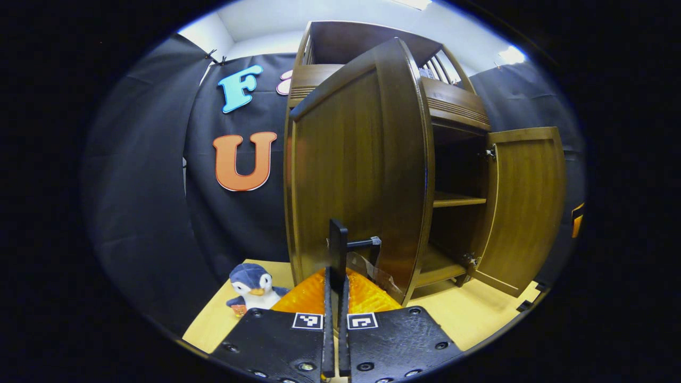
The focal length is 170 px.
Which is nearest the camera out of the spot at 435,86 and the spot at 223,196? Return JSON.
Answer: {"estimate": "spot at 435,86"}
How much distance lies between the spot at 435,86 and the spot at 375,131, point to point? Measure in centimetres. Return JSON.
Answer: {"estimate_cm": 36.8}
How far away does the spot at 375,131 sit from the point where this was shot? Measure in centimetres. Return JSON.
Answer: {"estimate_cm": 13.7}
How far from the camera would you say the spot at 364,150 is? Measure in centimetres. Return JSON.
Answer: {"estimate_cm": 15.0}
